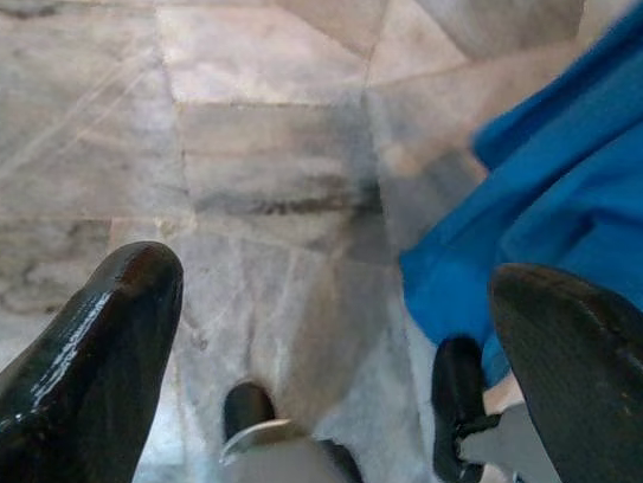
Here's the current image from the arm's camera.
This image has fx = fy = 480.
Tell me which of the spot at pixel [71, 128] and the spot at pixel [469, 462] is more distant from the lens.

spot at pixel [71, 128]

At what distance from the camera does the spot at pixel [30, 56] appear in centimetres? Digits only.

62.0

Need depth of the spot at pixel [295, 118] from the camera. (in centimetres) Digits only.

67.2

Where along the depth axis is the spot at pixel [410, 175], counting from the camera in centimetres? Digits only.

69.1

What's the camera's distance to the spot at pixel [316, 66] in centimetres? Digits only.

69.1

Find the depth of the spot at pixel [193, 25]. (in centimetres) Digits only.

66.7

